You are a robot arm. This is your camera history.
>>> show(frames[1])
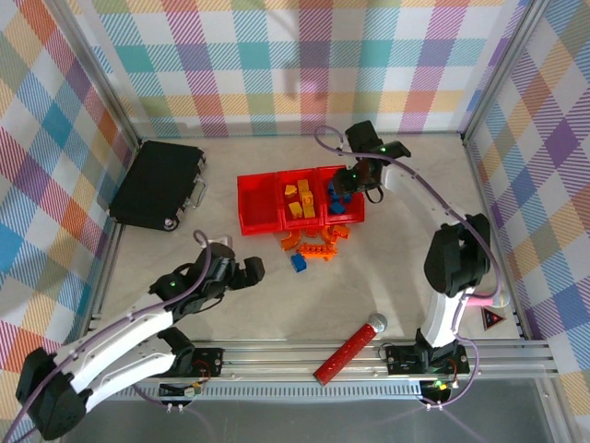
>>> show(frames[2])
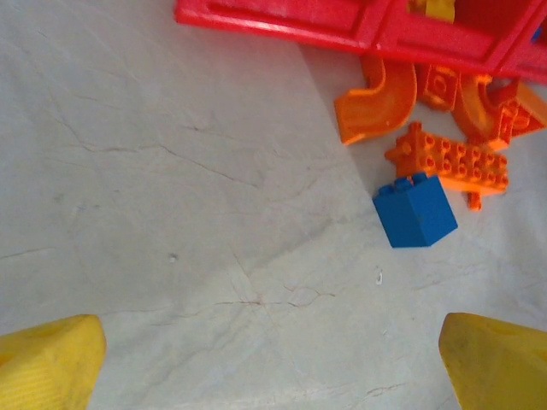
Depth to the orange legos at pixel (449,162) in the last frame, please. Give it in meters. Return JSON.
{"result_m": 0.236}

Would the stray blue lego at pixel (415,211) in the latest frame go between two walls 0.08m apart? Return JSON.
{"result": true}

